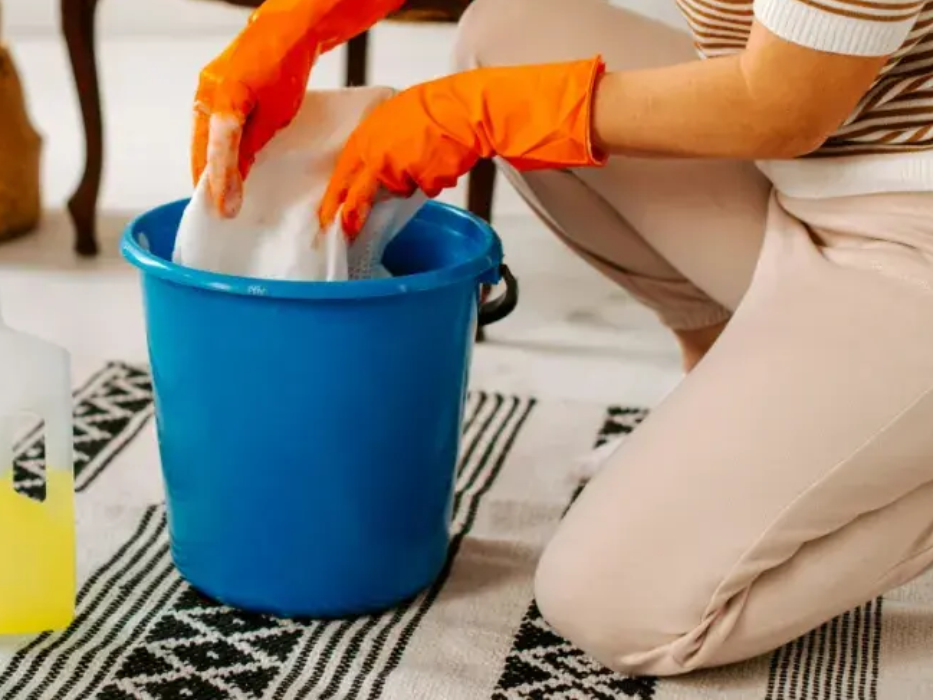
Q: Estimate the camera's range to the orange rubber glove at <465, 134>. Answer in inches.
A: Around 72 inches.
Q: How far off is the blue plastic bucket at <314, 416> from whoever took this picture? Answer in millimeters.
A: Around 1824 millimeters.
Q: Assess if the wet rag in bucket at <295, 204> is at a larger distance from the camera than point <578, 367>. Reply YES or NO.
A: NO.
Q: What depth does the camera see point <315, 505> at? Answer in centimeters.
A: Around 186 centimeters.
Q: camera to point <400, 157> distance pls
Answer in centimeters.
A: Around 182 centimeters.
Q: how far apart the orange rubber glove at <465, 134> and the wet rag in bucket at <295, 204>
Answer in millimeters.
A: Around 137 millimeters.
